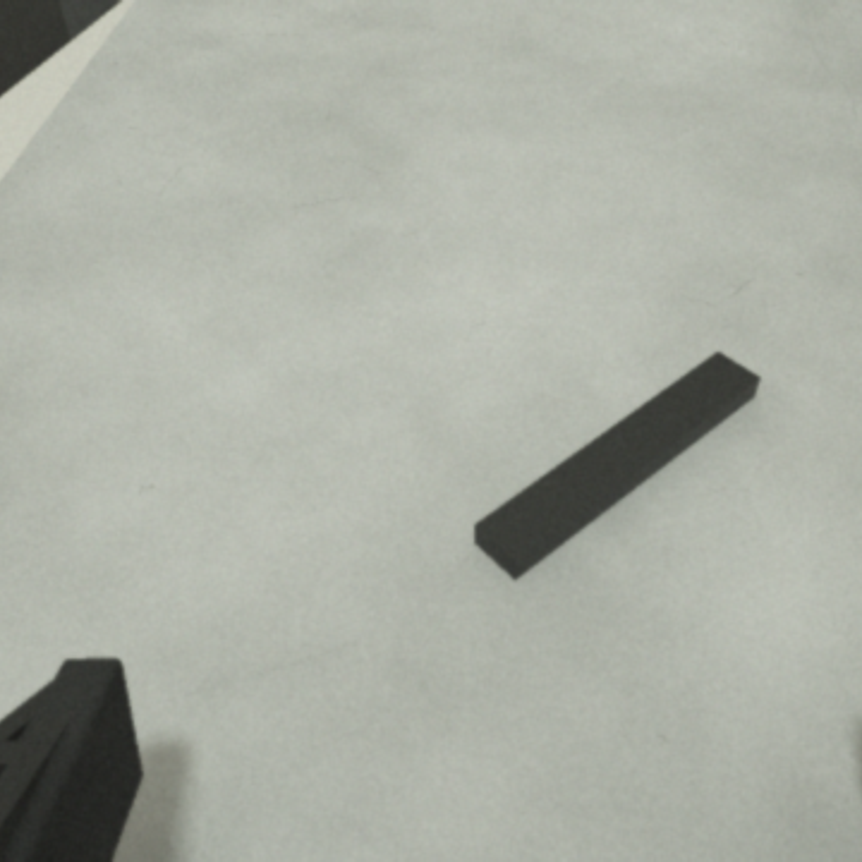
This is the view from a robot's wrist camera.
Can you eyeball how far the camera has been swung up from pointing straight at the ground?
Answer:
Around 43 degrees.
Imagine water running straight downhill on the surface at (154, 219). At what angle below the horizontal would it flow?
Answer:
Around 0 degrees.
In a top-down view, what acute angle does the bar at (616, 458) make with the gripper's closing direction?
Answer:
Around 39 degrees.
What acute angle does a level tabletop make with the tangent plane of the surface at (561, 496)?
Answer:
Around 0 degrees.
